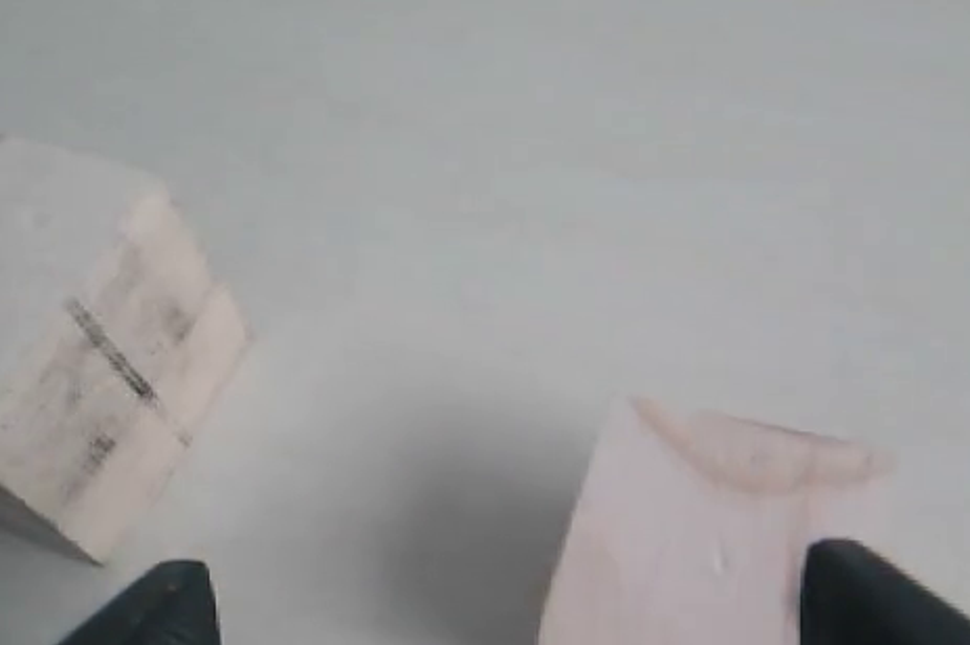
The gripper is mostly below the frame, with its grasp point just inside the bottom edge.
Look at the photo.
Question: How far do I shift left or right to line up with the largest cube at <36, 338>? Report lengths in centimetres.
Answer: left 10.2 centimeters

Question: the depth at the largest cube at <36, 338>? Report lengths in centimetres.
Answer: 23.3 centimeters

Question: sideways offset the smallest cube at <669, 629> vs gripper
Report lengths in centimetres.
Answer: right 3.3 centimeters

Question: What's the along-axis gap between the gripper tips and the smallest cube at <669, 629>? Report lengths in centimetres.
Answer: 6.6 centimeters

Question: In the wrist image, what vertical offset does the smallest cube at <669, 629> have from the end effector's pointing axis? Report lengths in centimetres.
Answer: down 4.8 centimeters

